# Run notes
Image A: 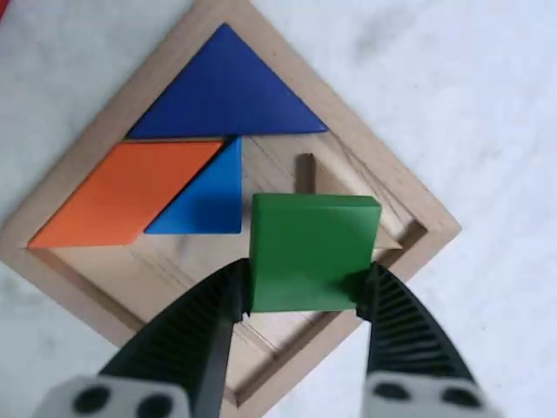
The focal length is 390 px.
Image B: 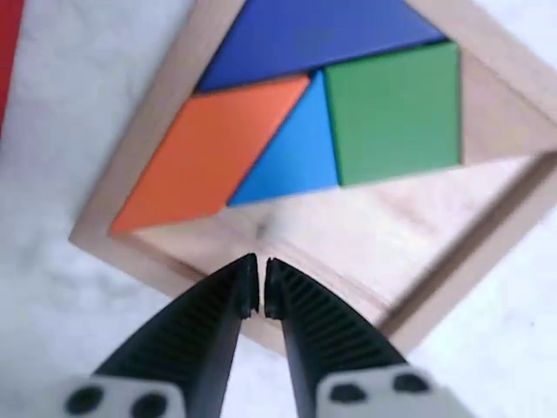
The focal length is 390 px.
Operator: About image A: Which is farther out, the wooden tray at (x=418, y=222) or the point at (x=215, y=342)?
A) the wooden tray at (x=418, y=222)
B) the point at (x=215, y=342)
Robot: A
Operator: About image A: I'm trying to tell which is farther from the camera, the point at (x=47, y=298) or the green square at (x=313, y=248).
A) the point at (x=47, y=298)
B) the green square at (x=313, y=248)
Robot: A
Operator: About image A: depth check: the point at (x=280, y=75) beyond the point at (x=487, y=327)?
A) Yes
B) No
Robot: B
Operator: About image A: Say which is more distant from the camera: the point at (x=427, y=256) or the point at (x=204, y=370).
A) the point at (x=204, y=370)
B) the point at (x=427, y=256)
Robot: B
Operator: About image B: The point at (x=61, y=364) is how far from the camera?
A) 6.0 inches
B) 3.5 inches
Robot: A
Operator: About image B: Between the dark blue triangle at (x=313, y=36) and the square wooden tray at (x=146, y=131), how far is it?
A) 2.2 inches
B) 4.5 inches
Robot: A
